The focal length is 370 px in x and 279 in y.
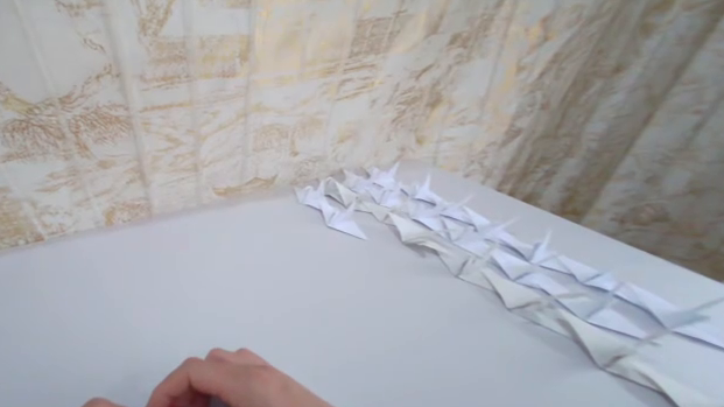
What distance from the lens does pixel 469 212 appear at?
22.75 inches

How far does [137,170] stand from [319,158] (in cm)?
27.6

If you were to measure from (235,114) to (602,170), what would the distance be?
0.939m

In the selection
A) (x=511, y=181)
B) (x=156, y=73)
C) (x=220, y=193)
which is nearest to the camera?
(x=156, y=73)

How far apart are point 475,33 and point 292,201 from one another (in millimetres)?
439

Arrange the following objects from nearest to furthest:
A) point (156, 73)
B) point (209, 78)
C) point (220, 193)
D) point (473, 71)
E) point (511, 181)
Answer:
1. point (156, 73)
2. point (209, 78)
3. point (220, 193)
4. point (473, 71)
5. point (511, 181)

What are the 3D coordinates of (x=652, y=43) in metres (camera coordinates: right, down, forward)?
(0.532, -0.420, 0.872)

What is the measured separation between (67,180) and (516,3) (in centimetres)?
71.1

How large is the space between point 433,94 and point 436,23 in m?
0.160

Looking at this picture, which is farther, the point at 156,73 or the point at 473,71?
the point at 473,71

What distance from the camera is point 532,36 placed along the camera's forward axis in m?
0.660

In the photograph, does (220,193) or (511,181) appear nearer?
(220,193)

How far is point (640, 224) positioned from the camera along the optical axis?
1.099 metres

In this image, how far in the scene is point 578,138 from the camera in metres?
1.032

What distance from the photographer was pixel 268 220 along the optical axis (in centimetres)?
47.9

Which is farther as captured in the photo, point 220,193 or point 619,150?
point 619,150

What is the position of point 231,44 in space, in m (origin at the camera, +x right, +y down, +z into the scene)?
(-0.119, -0.205, 0.313)

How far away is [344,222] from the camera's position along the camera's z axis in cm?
50.3

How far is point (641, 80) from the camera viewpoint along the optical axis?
92.8cm

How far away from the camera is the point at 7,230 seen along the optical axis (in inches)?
12.37

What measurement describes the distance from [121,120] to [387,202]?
1.300ft

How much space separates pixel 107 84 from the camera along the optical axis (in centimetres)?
26.2

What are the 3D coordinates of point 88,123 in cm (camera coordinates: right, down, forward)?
(-25.2, -9.5, 27.8)
